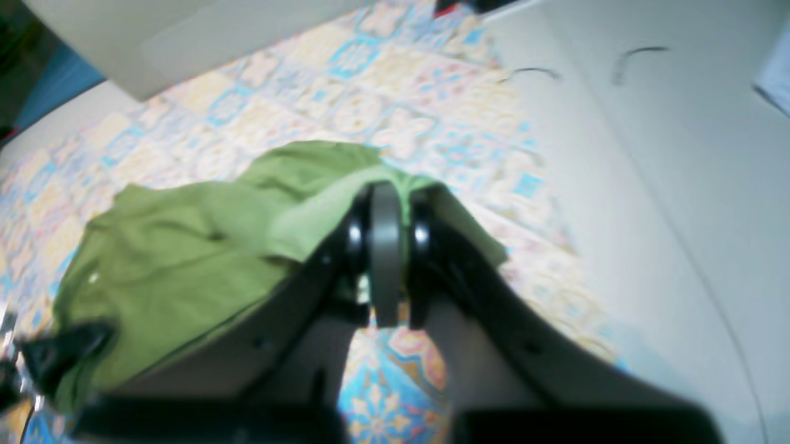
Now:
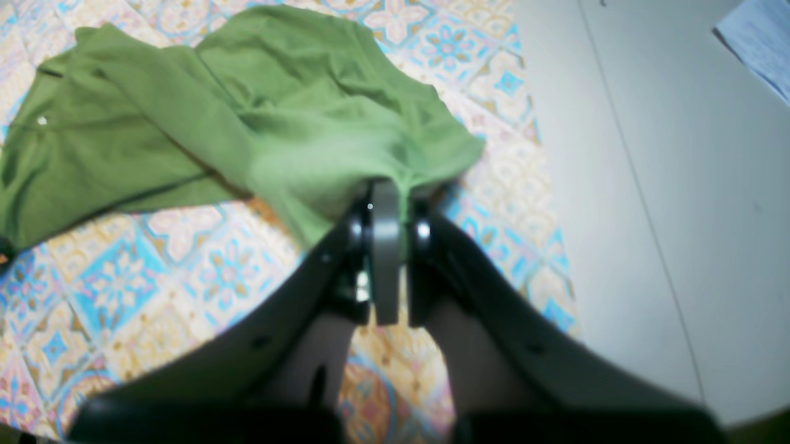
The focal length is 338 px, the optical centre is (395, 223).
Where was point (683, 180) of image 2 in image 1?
[767, 279]
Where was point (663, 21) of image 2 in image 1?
[692, 87]
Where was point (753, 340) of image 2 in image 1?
out of view
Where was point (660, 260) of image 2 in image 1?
[761, 393]
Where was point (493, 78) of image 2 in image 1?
[509, 182]
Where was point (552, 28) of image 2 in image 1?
[565, 117]
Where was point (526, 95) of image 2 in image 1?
[549, 196]
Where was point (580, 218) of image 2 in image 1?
[643, 343]
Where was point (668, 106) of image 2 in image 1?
[723, 186]
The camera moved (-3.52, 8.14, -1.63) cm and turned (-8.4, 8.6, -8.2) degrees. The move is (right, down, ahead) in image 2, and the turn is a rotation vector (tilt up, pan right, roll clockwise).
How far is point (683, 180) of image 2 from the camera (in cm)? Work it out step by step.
Match in image 1: (767, 279)
Lens distortion: small
With the camera's turn undone = (767, 279) rotated by (8.4, -8.6, 8.2) degrees = (658, 266)
Shift in y = 266 - 180 = 86 px
Pixels from centre = 266 - 223 = 43 px
Depth = (focal length * move down - pixels from centre * move ahead) / shift = (338 * 8.14 - 43 * (-1.63)) / 86 = (2751.32 - (-70.09)) / 86 = 2821.41 / 86 = 32.8 cm
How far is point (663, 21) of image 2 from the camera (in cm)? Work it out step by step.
Match in image 1: (692, 87)
Lens distortion: small
With the camera's turn undone = (692, 87) rotated by (8.4, -8.6, 8.2) degrees = (644, 85)
Shift in y = 85 - 21 = 64 px
Pixels from centre = 85 - 223 = -138 px
Depth = (focal length * move down - pixels from centre * move ahead) / shift = (338 * 8.14 - (-138) * (-1.63)) / 64 = (2751.32 - 224.94) / 64 = 2526.38 / 64 = 39.5 cm
